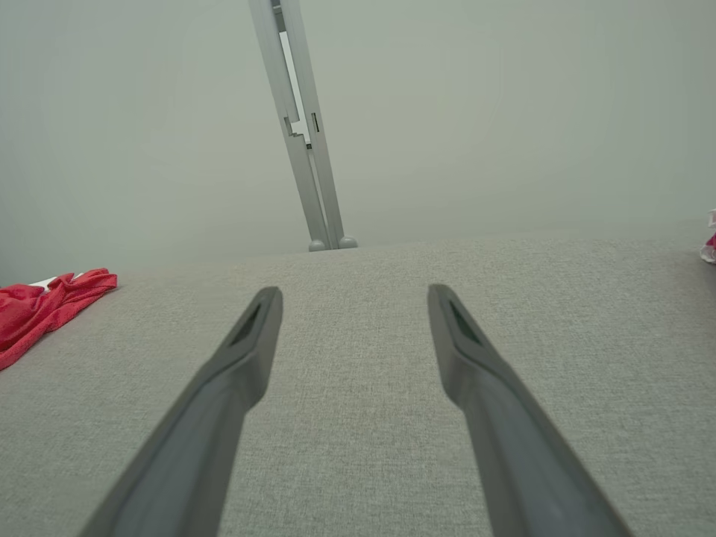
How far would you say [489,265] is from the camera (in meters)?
0.380

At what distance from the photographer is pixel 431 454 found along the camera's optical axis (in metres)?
0.214

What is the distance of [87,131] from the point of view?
73.5cm

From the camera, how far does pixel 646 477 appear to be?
18.8 centimetres

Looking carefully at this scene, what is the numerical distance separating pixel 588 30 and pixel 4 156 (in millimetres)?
1195

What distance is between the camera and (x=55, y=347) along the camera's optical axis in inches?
14.58

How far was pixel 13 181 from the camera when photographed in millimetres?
808

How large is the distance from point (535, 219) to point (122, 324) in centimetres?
71.7

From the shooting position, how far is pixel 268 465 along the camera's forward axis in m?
0.224

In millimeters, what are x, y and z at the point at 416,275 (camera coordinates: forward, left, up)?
(382, -60, -8)

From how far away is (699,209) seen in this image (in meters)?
0.700

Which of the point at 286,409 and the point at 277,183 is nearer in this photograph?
the point at 286,409

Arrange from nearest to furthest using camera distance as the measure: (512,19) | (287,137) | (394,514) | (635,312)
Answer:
(394,514) < (635,312) < (512,19) < (287,137)

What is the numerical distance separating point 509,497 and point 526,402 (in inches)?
0.71

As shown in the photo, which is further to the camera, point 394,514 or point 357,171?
point 357,171

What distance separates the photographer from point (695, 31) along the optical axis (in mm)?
564

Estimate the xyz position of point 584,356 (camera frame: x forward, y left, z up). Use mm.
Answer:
(259, -157, -61)

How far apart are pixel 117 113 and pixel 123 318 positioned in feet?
1.761

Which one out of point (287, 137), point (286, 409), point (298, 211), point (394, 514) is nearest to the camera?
point (394, 514)

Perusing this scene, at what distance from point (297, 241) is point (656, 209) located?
2.341 ft

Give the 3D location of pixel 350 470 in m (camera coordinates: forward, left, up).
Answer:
(0.213, 0.004, -0.118)

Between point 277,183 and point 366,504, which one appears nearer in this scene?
point 366,504

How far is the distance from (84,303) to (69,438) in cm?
22.8
